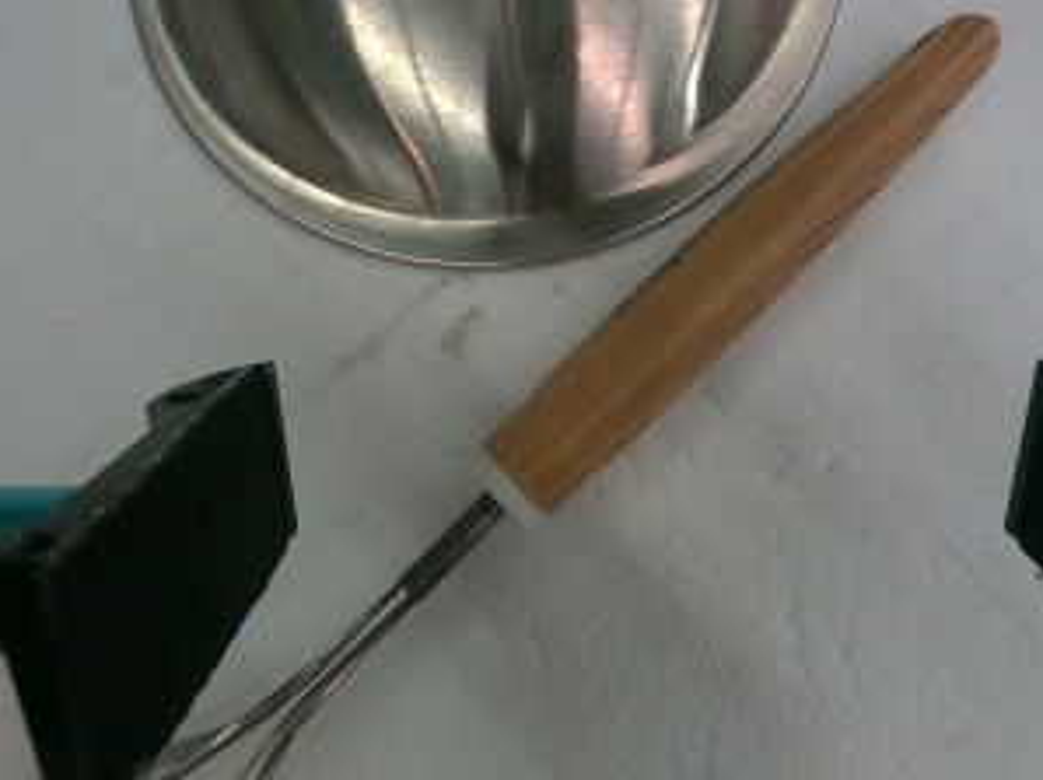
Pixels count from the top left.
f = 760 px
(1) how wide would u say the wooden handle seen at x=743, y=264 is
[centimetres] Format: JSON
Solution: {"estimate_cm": 1.7}
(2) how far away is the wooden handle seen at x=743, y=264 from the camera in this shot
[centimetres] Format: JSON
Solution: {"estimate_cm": 12.7}
